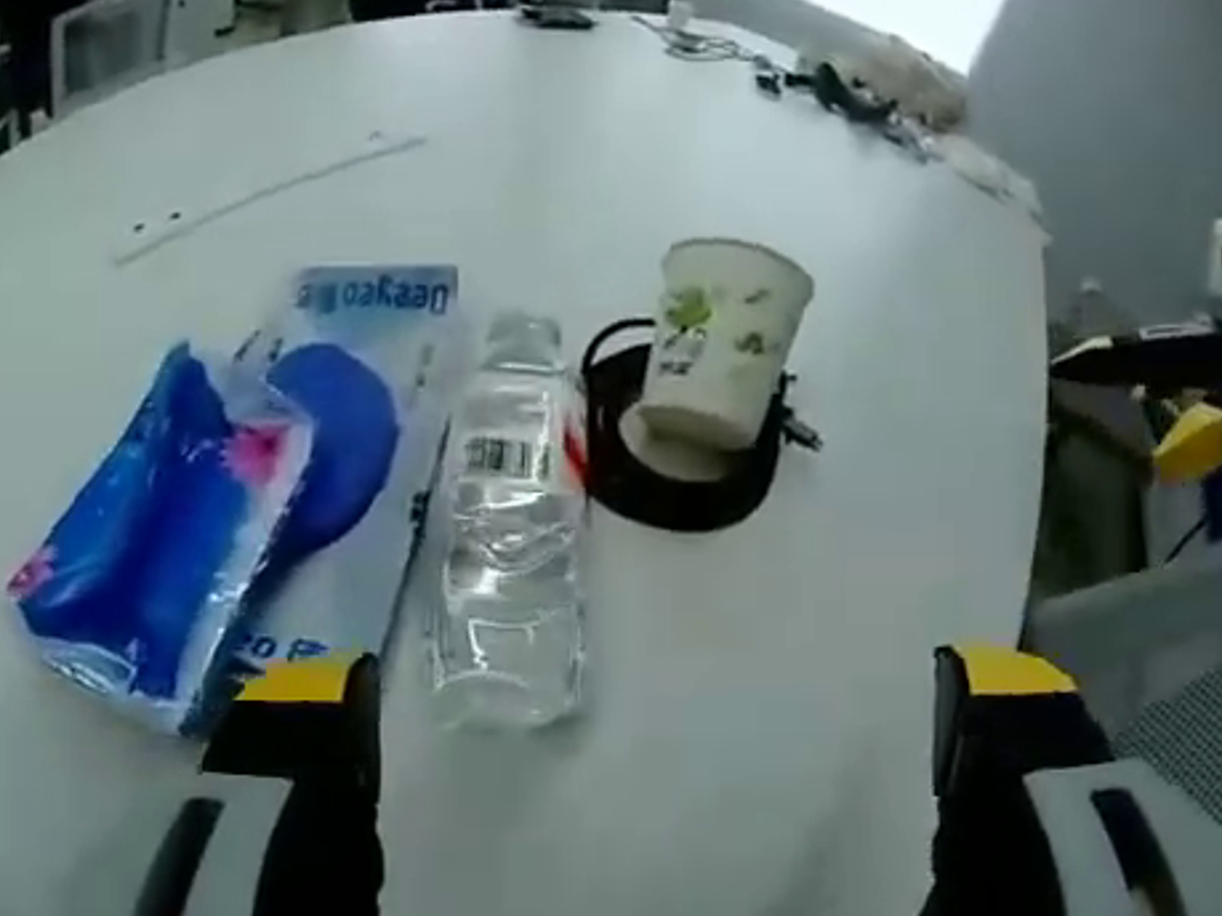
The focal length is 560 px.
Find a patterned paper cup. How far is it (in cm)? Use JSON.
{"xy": [722, 336], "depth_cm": 23.2}
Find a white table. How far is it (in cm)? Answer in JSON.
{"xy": [800, 829], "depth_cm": 16.1}
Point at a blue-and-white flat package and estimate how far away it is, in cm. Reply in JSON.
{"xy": [368, 443], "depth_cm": 21.3}
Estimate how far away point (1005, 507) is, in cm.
30.1
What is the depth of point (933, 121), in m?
1.16
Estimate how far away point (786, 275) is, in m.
0.24
